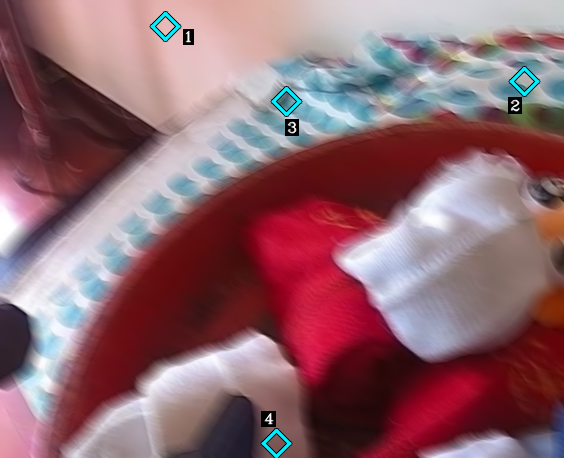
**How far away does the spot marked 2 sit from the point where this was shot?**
11.2 inches

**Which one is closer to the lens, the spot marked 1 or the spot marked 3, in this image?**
the spot marked 3

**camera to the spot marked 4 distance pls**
5.5 inches

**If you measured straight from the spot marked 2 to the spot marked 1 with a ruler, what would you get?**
32.1 inches

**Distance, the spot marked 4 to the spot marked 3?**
19.9 inches

